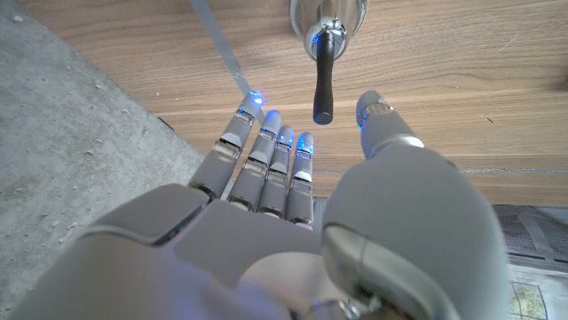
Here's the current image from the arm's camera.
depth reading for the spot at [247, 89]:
31 centimetres
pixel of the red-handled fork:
Not in view
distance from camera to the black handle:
16 centimetres
